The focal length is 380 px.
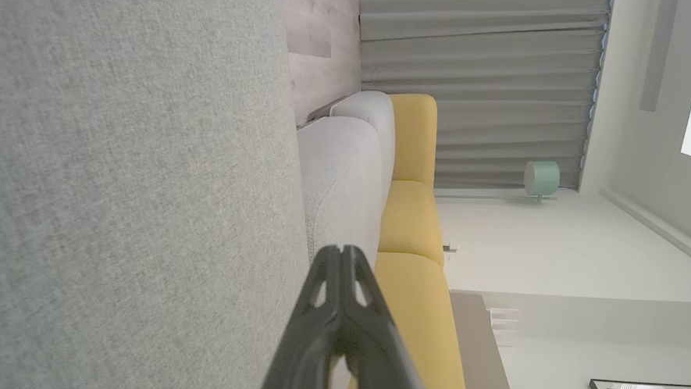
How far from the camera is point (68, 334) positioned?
4.53 inches

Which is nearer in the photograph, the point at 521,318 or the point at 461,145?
the point at 521,318

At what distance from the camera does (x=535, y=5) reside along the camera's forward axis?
10.417 ft

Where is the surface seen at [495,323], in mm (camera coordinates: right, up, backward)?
(767, -662, -1919)

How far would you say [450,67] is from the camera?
11.147 ft

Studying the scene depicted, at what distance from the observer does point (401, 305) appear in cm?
135.5

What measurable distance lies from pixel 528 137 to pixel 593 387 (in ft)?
7.711

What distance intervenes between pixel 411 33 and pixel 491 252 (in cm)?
200.4

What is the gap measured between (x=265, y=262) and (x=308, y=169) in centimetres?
52.9

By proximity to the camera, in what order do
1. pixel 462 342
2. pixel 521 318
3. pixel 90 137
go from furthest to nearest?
1. pixel 521 318
2. pixel 462 342
3. pixel 90 137

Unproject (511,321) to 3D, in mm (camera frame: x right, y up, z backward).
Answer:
(860, -657, -1939)

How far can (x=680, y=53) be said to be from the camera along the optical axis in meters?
2.703

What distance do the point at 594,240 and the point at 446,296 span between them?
5.287ft

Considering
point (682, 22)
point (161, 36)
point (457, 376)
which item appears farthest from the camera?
point (682, 22)

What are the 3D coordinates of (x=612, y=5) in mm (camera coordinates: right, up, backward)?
(2078, 1475, -3066)

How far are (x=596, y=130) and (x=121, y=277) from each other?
3.951m

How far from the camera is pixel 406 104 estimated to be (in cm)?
277.2

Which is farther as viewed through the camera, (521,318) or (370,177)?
(521,318)

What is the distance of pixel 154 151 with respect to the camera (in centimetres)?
15.6

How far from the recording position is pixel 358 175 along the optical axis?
0.995 meters

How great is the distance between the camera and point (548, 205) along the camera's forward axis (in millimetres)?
3209

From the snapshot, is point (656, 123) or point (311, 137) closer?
point (311, 137)

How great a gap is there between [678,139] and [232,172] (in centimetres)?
343.7
